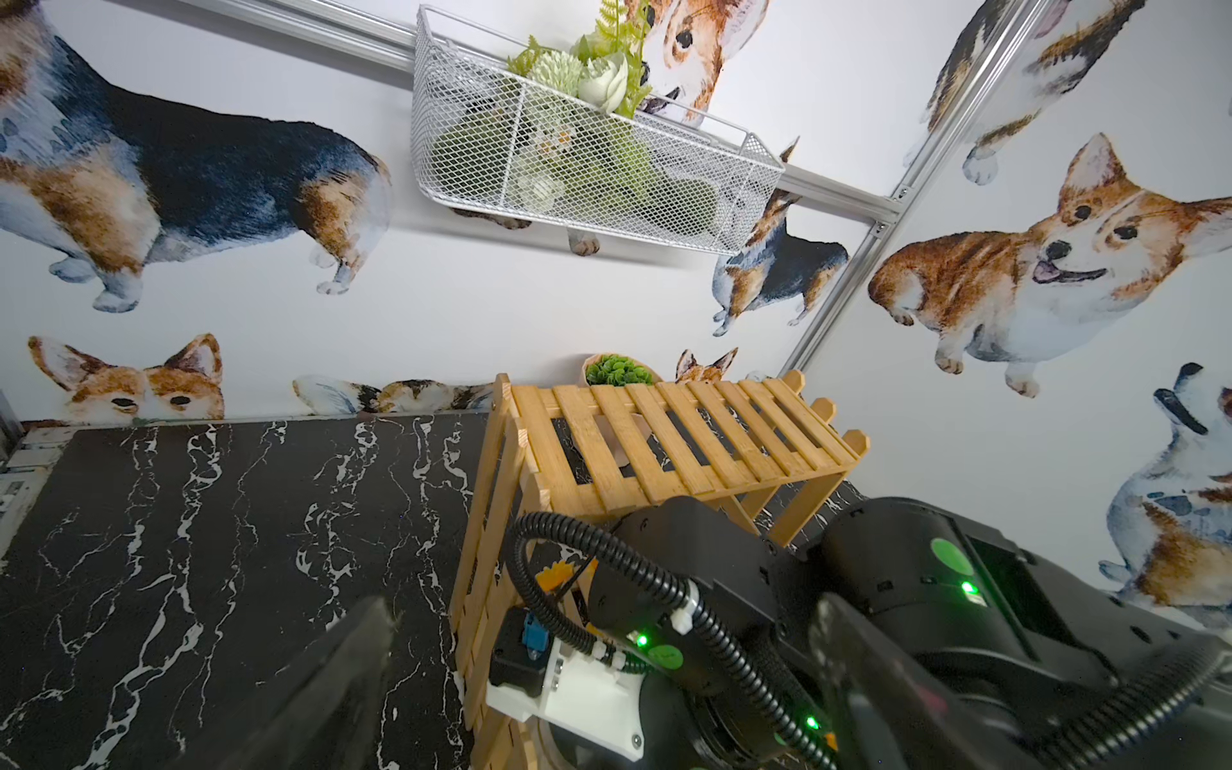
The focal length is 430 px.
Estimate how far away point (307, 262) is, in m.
0.47
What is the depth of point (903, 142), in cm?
71.9
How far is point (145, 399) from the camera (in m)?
0.48
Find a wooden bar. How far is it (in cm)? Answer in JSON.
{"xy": [656, 418], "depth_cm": 30.7}
